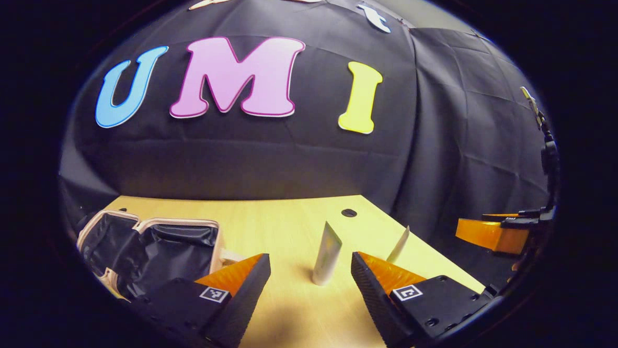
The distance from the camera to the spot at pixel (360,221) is 49.3 cm.
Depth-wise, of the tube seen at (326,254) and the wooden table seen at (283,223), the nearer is the tube.
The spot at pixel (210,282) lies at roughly 7.3 cm from the camera.
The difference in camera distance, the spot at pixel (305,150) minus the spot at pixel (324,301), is 29.9 cm.
